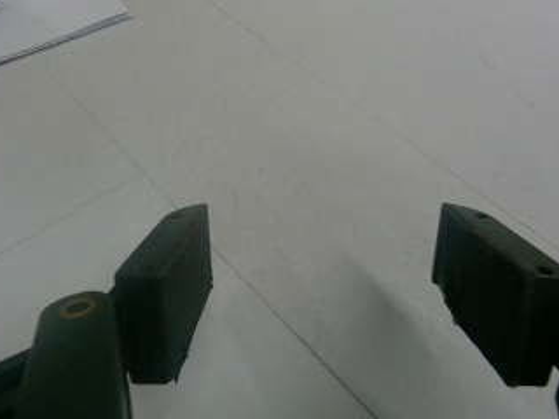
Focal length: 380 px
| farther object (pixel (124,276) | pixel (308,171)) | pixel (308,171) |
| dist pixel (308,171) to pixel (395,173) | 3.6 cm |
| closest to lens, pixel (72,81) or pixel (173,245) | pixel (173,245) |
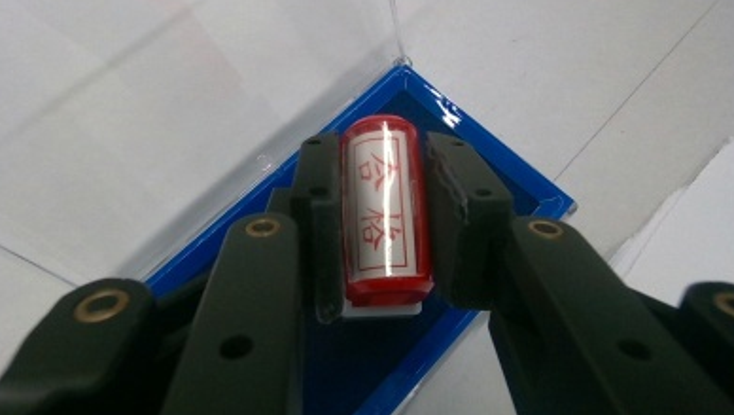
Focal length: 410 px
| farther object (pixel (415,330) | pixel (604,2)) | pixel (604,2) |
| dist pixel (214,84) to pixel (313,180) | 10.9 cm |
| closest to lens, pixel (729,199) or pixel (468,378) | pixel (468,378) |
